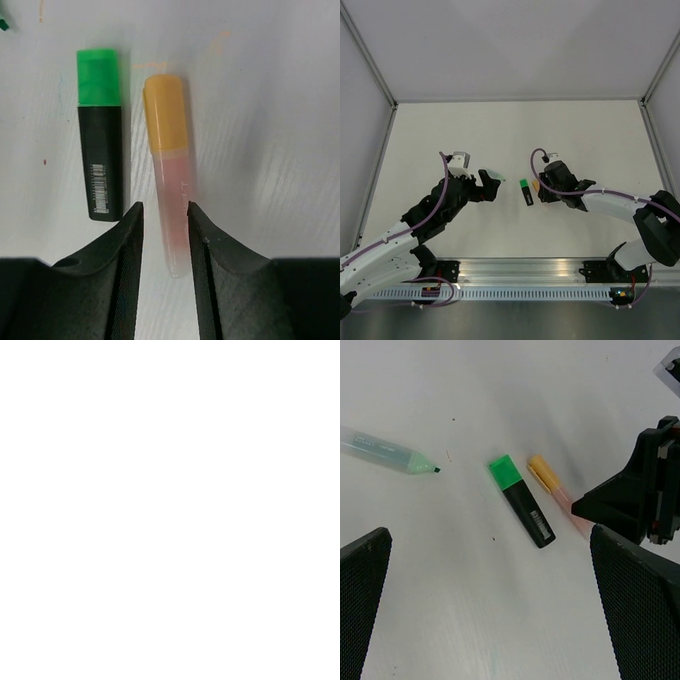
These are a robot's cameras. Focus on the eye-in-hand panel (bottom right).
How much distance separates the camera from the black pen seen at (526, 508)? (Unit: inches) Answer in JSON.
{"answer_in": 14.1}

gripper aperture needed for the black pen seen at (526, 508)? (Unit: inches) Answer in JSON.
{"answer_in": 1.0}

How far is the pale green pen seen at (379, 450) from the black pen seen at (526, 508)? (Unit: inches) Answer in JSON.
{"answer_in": 6.2}

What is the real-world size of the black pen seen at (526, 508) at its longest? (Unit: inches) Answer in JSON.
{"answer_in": 4.1}

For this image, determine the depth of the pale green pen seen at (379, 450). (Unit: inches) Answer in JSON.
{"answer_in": 12.6}

